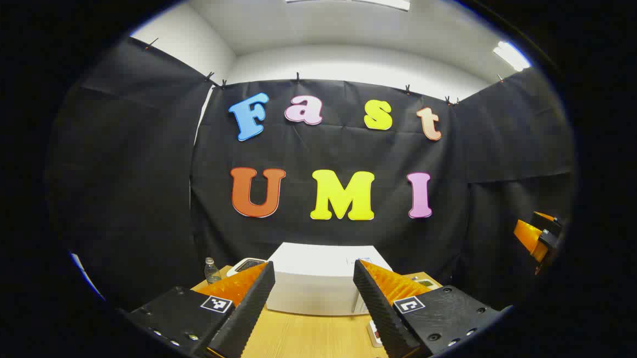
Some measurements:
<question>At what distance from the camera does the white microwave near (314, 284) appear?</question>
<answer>397 mm</answer>
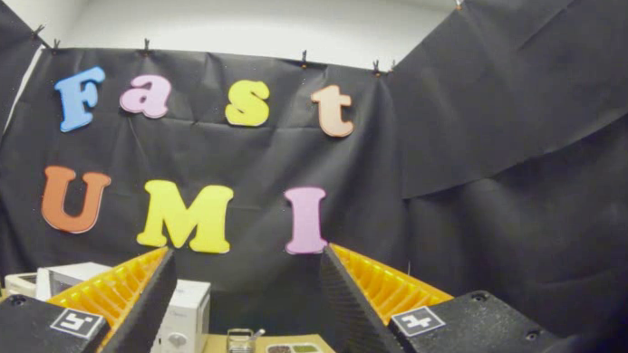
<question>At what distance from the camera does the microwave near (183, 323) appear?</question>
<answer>528 mm</answer>
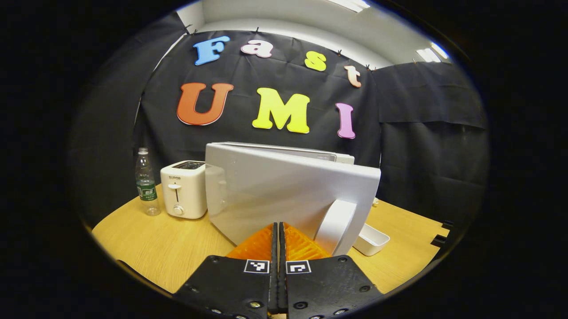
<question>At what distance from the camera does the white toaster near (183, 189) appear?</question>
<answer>283 mm</answer>
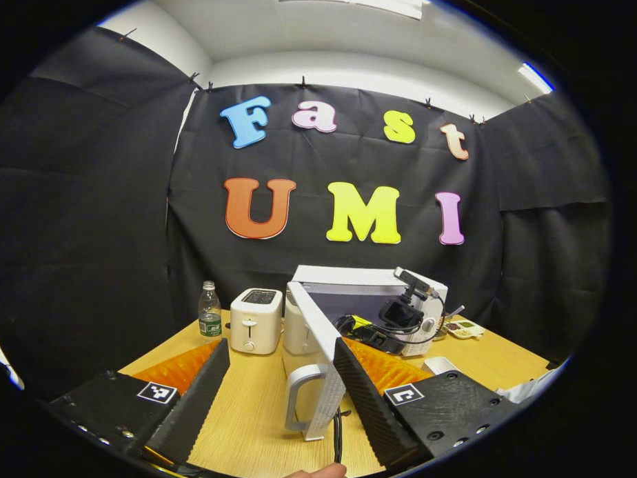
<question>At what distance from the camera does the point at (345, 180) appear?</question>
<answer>939 mm</answer>
